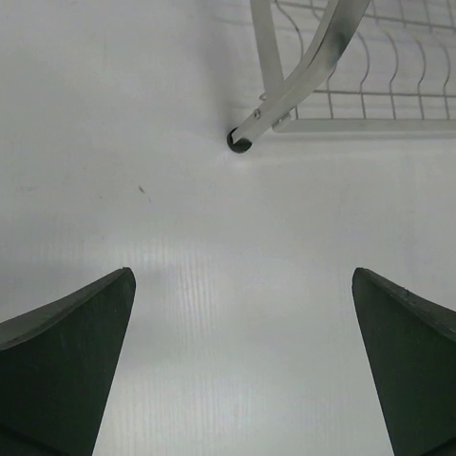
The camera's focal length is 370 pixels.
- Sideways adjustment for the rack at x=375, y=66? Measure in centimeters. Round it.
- right by 15 cm
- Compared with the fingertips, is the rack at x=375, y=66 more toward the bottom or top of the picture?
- top
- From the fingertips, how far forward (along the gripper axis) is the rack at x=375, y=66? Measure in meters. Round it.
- ~0.34 m
